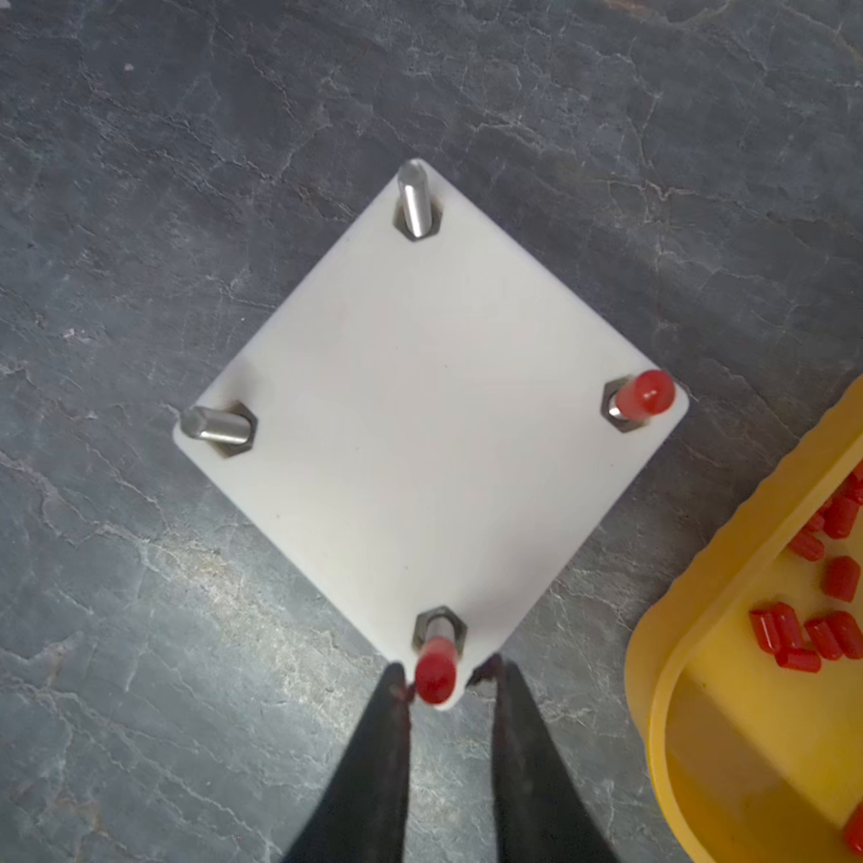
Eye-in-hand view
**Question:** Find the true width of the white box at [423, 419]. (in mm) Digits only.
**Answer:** 106

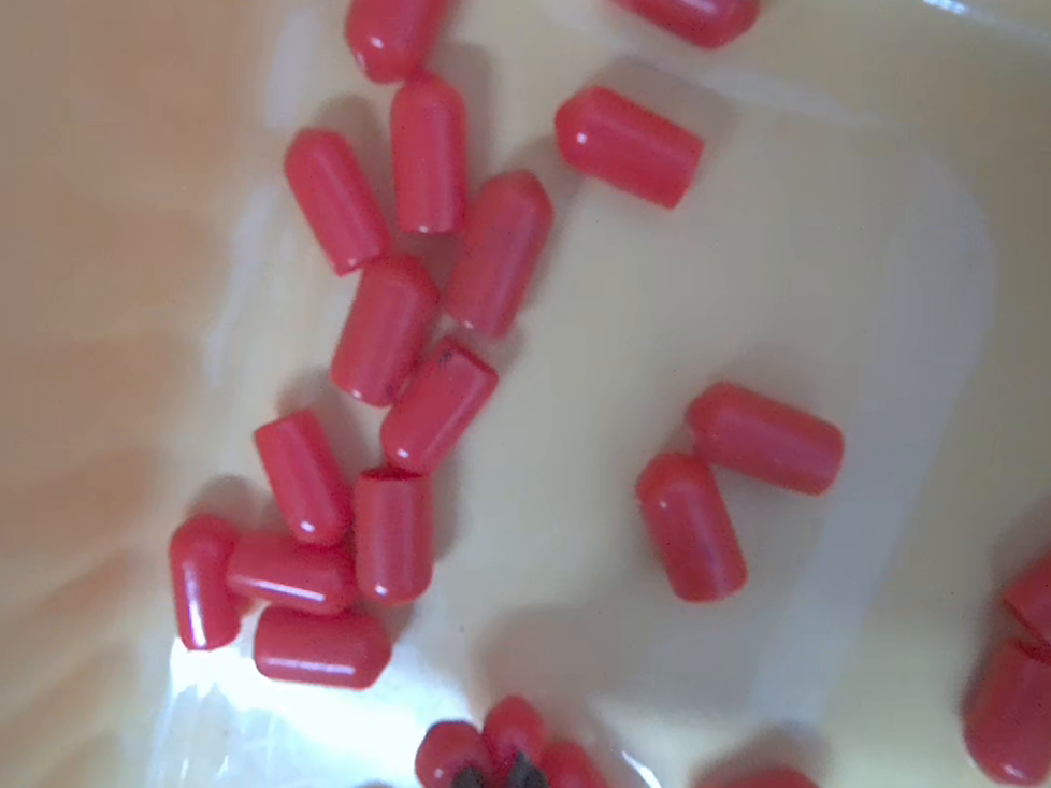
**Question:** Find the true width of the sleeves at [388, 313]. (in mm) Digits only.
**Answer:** 11

